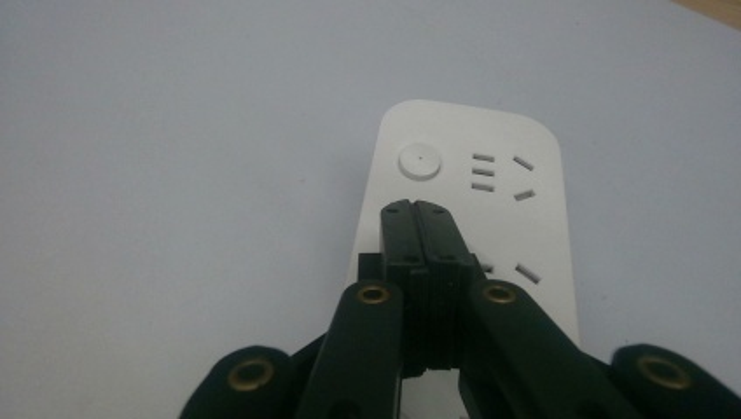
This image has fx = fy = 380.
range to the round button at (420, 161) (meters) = 0.129
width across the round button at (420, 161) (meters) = 0.014
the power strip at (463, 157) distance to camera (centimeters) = 13.2
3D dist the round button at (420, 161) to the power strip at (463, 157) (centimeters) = 1.6
